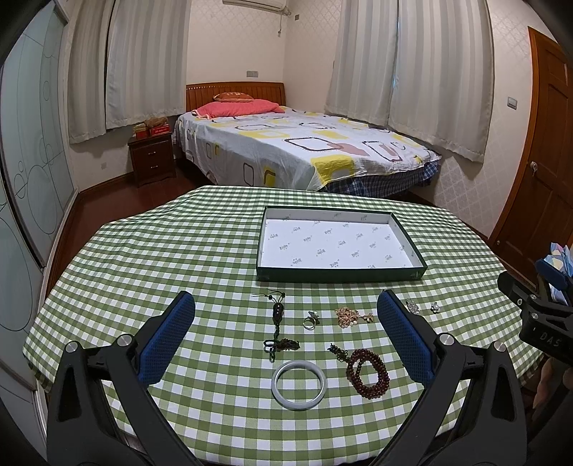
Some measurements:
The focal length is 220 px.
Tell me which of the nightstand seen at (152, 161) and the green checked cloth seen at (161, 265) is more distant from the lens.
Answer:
The more distant is the nightstand.
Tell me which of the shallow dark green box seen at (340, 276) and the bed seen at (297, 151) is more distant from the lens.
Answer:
The more distant is the bed.
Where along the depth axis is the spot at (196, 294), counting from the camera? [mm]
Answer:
It's about 340 millimeters away.
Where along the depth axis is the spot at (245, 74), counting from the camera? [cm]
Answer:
The spot at (245, 74) sits about 225.4 centimeters away.
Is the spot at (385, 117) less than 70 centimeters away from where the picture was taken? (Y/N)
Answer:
N.
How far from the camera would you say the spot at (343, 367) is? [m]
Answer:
Looks like 0.251 meters.
